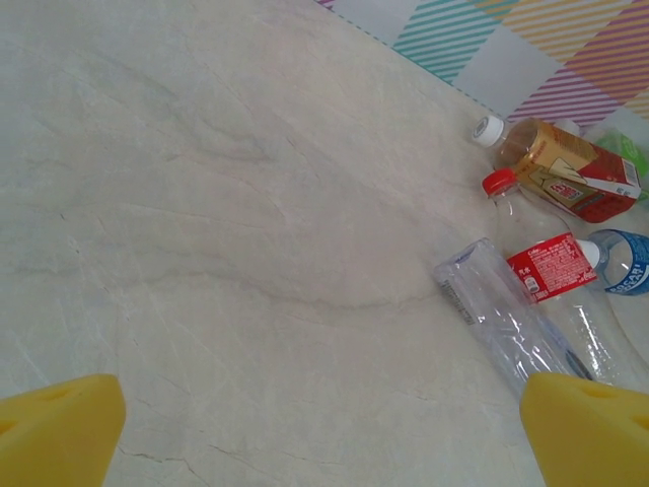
(1) Of the two upright gridlines in a rule-of-thirds overlay, which one, right or left, is closer to the red cap seen at (x=501, y=180)?
Solution: right
(2) If you stood in front of the camera looking at it, would the white cap seen at (x=490, y=127) be on your right?
Solution: no
